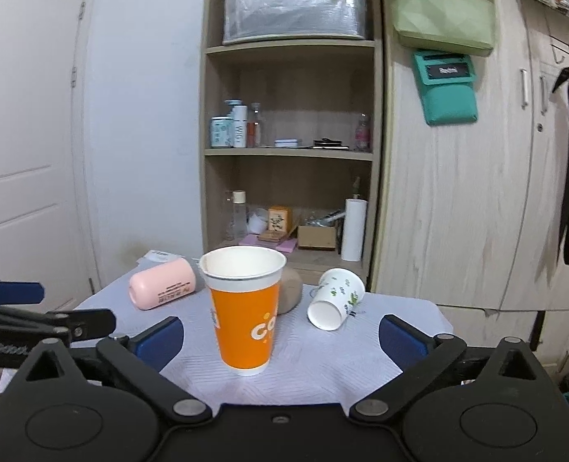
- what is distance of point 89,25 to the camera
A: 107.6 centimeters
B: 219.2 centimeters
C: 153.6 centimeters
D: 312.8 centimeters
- A
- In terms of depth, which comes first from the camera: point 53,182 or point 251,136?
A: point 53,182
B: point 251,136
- B
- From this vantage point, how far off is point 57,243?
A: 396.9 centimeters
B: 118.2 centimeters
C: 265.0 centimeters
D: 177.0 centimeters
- B
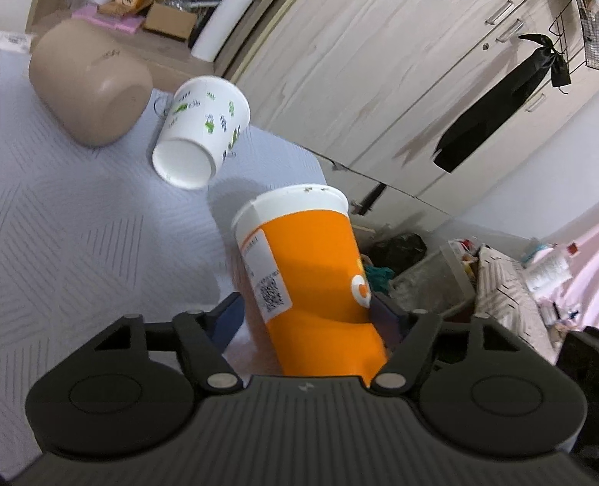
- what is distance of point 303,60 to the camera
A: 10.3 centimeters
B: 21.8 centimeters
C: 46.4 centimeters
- C
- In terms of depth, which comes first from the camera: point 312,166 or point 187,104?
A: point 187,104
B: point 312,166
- A
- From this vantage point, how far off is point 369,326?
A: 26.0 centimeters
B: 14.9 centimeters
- B
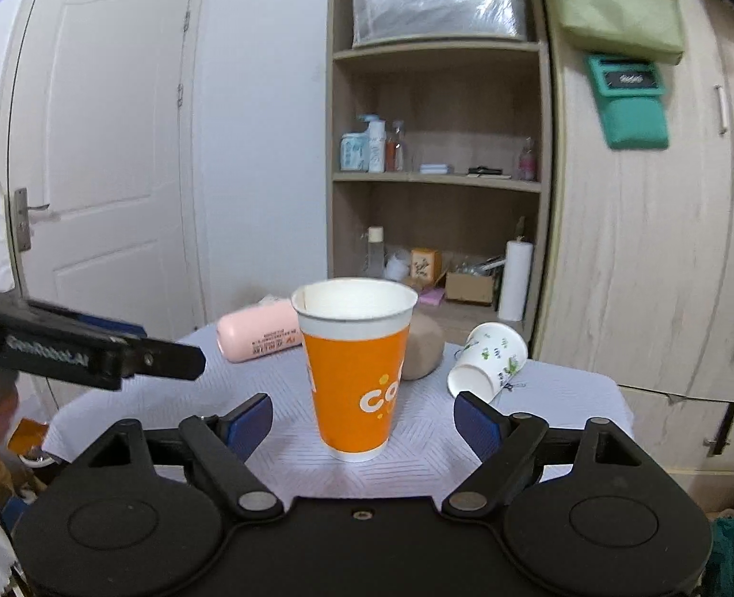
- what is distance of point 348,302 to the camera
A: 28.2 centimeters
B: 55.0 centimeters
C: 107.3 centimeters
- A
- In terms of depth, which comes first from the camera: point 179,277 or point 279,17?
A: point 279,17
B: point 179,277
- A
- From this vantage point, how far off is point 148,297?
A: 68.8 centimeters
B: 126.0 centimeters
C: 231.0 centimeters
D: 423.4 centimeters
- B
